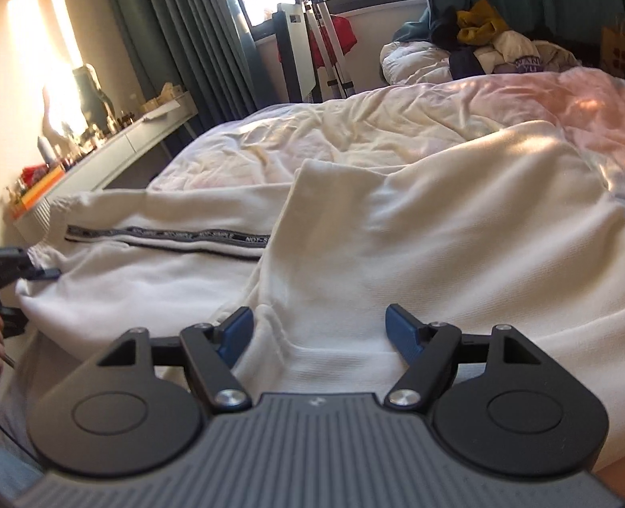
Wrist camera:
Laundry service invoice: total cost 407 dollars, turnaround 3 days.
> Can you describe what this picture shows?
A two-fingered gripper is in front of pale clothing spread on a rumpled bed, with a cluttered white desk or vanity, dark curtains and a pile of clothes in the background.
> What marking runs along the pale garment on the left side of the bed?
A dark stripe with light lettering
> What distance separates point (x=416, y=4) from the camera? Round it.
101 centimetres
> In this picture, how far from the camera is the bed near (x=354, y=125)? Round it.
42 centimetres
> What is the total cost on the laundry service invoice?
407 dollars
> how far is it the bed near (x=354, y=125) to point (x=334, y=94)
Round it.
93 centimetres
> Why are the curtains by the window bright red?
They aren't red; they're a dark blue-green.
